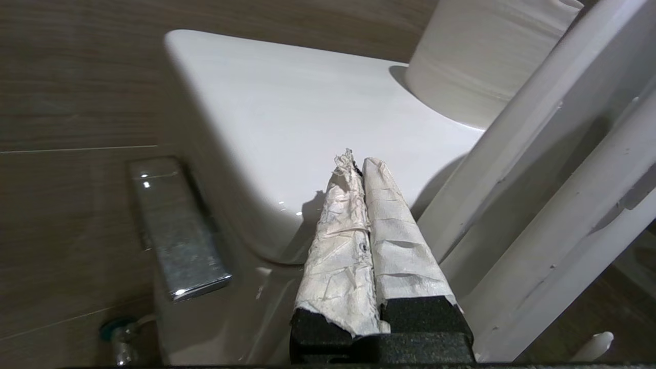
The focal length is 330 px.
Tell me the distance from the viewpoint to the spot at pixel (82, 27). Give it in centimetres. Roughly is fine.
About 26 centimetres.
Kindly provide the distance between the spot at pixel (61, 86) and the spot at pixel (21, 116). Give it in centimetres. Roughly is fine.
About 4 centimetres.
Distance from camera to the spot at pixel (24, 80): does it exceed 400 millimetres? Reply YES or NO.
NO.
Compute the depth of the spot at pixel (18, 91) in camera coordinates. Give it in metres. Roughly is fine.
About 0.26 metres.
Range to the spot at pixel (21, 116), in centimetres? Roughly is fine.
About 27 centimetres.
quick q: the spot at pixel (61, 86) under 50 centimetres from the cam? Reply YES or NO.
YES.
